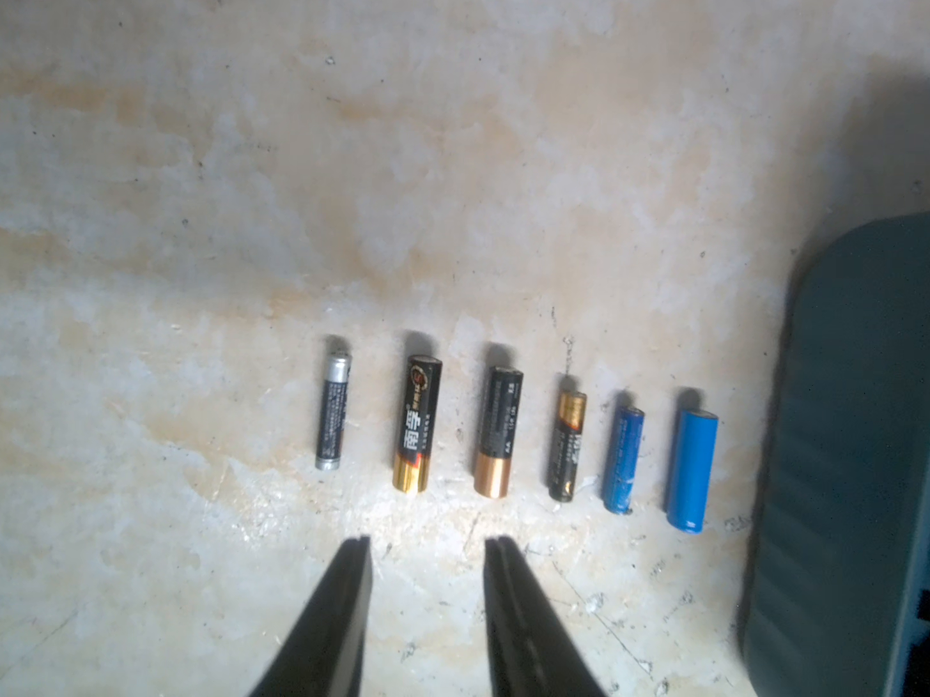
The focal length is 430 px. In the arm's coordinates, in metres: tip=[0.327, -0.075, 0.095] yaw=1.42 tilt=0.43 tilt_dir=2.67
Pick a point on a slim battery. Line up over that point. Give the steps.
Slim battery: at (422, 384)
Spot straight below the gripper: (414, 445)
Gap right in the picture ~ 0.003 m
Gap up in the picture ~ 0.022 m
Picture right, in the arm's axes = (cos(yaw), sin(yaw)) = (cos(1.42), sin(1.42)) = (0.150, 0.989)
Picture up, in the arm's axes = (-sin(yaw), cos(yaw)) = (-0.989, 0.150)
Move = gap right * picture right + gap up * picture up = 0.003 * (0.150, 0.989) + 0.022 * (-0.989, 0.150) = (-0.021, 0.006) m
Target = tip + move = (0.327, -0.075) + (-0.021, 0.006) = (0.306, -0.069) m
Distance to move = sqrt((-0.021)**2 + 0.006**2) = 0.022 m
Lined up before moving (within 0.02 m)? 0.022 >= 0.02, so no
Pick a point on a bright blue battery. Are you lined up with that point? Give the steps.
Bright blue battery: at (698, 423)
Spot straight below the gripper: (414, 445)
Gap right in the picture ~ 0.120 m
Gap up in the picture ~ 0.002 m
Picture right, in the arm's axes = (cos(yaw), sin(yaw)) = (cos(1.42), sin(1.42)) = (0.150, 0.989)
Picture up, in the arm's axes = (-sin(yaw), cos(yaw)) = (-0.989, 0.150)
Move = gap right * picture right + gap up * picture up = 0.120 * (0.150, 0.989) + 0.002 * (-0.989, 0.150) = (0.016, 0.119) m
Target = tip + move = (0.327, -0.075) + (0.016, 0.119) = (0.343, 0.044) m
Distance to move = sqrt(0.016**2 + 0.119**2) = 0.120 m
Lined up (within 0.02 m)? 0.120 >= 0.02, so no
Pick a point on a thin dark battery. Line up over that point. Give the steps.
Thin dark battery: at (571, 411)
Spot straight below the gripper: (414, 445)
Gap right in the picture ~ 0.064 m
Gap up in the picture ~ 0.009 m
Picture right, in the arm's axes = (cos(yaw), sin(yaw)) = (cos(1.42), sin(1.42)) = (0.150, 0.989)
Picture up, in the arm's axes = (-sin(yaw), cos(yaw)) = (-0.989, 0.150)
Move = gap right * picture right + gap up * picture up = 0.064 * (0.150, 0.989) + 0.009 * (-0.989, 0.150) = (0.001, 0.065) m
Target = tip + move = (0.327, -0.075) + (0.001, 0.065) = (0.328, -0.010) m
Distance to move = sqrt(0.001**2 + 0.065**2) = 0.065 m
Lined up before moving (within 0.02 m)? 0.065 >= 0.02, so no
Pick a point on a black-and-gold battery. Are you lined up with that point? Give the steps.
Black-and-gold battery: at (502, 397)
Spot straight below the gripper: (414, 445)
Gap right in the picture ~ 0.034 m
Gap up in the picture ~ 0.016 m
Picture right, in the arm's axes = (cos(yaw), sin(yaw)) = (cos(1.42), sin(1.42)) = (0.150, 0.989)
Picture up, in the arm's axes = (-sin(yaw), cos(yaw)) = (-0.989, 0.150)
Move = gap right * picture right + gap up * picture up = 0.034 * (0.150, 0.989) + 0.016 * (-0.989, 0.150) = (-0.011, 0.036) m
Target = tip + move = (0.327, -0.075) + (-0.011, 0.036) = (0.316, -0.039) m
Distance to move = sqrt((-0.011)**2 + 0.036**2) = 0.038 m
Lined up (within 0.02 m)? 0.038 >= 0.02, so no
